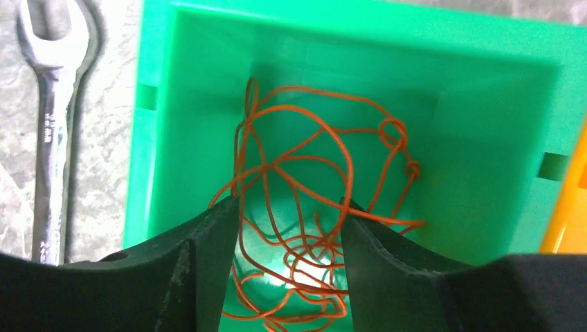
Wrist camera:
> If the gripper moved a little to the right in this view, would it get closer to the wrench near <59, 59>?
No
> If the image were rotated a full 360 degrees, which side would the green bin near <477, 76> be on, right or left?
Right
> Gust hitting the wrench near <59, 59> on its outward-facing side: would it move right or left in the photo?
Right
